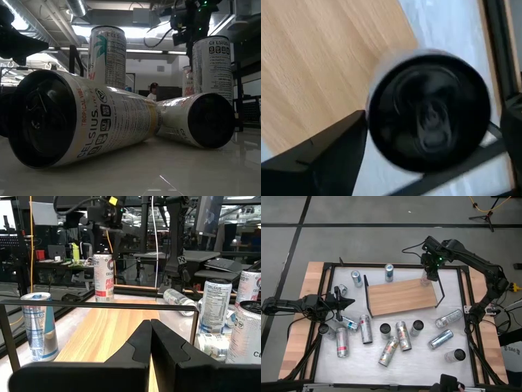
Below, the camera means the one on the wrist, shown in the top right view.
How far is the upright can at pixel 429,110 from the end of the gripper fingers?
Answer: 1.7 cm.
